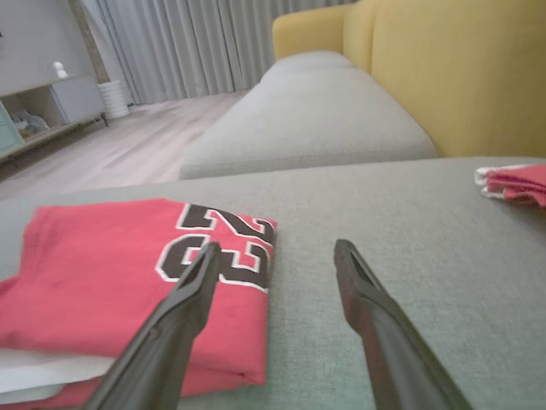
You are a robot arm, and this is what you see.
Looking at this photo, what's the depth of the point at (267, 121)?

roughly 0.682 m

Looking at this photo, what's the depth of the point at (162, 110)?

roughly 3.126 m

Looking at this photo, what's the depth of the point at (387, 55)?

roughly 1.086 m

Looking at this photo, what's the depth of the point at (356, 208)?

roughly 0.280 m

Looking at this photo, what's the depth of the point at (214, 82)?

roughly 3.525 m

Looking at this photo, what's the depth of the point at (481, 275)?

roughly 0.190 m

